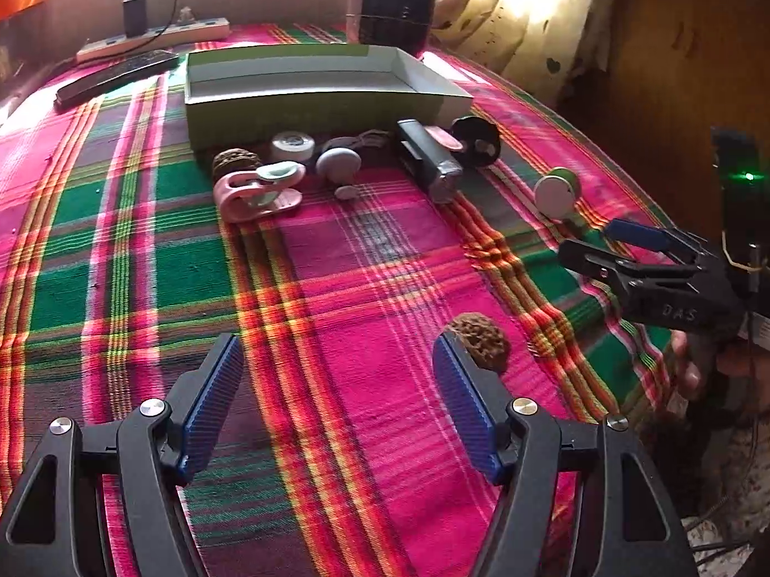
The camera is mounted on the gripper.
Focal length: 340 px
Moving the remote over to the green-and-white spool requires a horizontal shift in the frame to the right.
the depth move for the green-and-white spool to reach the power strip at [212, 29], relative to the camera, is farther
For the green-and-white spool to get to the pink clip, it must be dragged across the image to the left.
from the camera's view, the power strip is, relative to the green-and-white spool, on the left.
